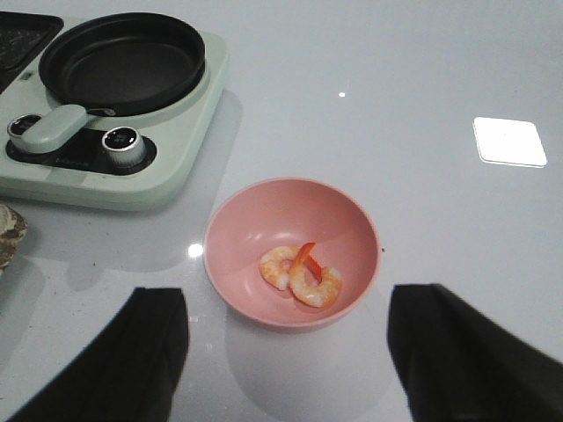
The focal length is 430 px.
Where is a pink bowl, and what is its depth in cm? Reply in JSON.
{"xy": [274, 213], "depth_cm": 37.5}
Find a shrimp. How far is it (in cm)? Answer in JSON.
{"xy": [273, 270], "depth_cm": 36.0}
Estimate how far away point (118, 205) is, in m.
0.377
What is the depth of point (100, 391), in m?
0.073
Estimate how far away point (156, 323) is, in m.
0.091
